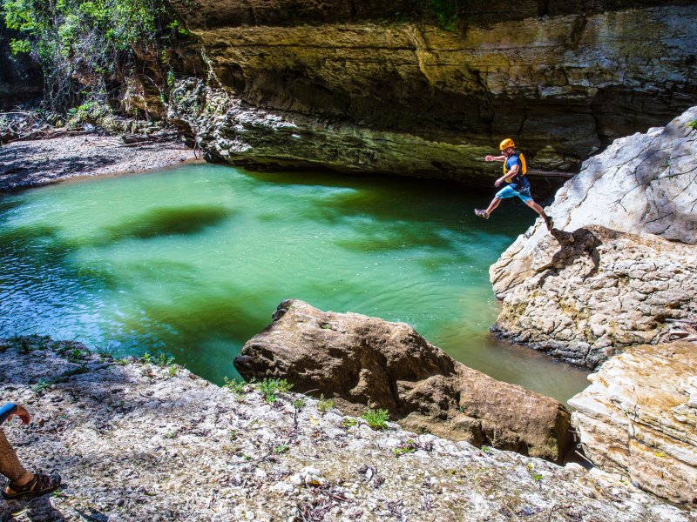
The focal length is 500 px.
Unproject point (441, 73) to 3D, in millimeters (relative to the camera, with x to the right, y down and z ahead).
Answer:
(1833, -3710, 9789)

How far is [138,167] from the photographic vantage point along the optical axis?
634 inches

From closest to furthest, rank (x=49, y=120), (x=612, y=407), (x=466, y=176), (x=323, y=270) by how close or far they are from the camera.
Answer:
(x=612, y=407) < (x=323, y=270) < (x=466, y=176) < (x=49, y=120)

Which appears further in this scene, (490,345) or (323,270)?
(323,270)

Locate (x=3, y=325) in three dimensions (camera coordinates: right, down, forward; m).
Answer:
(-4.62, 0.87, 6.63)

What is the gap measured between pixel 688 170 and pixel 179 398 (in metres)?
5.75

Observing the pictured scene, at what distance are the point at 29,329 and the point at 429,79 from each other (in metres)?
8.28

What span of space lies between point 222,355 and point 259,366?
159 cm

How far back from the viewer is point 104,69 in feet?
61.6

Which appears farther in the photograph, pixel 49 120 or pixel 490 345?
pixel 49 120

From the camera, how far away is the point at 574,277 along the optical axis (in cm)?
569

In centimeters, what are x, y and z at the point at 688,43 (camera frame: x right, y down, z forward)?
(503, -321, 732)

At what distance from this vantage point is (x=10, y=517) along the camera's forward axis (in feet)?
8.30

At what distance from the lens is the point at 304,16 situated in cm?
976

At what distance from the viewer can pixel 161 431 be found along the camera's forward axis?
3.48m

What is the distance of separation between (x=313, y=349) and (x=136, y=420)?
58.3 inches

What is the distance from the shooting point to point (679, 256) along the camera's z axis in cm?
507

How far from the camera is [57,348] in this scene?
484 centimetres

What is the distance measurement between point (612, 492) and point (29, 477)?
3.63 meters

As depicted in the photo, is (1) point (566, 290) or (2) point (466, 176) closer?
(1) point (566, 290)

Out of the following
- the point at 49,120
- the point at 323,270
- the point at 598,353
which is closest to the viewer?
the point at 598,353

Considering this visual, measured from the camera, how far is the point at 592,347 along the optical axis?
5.30 m

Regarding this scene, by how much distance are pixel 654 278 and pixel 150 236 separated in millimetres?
8641
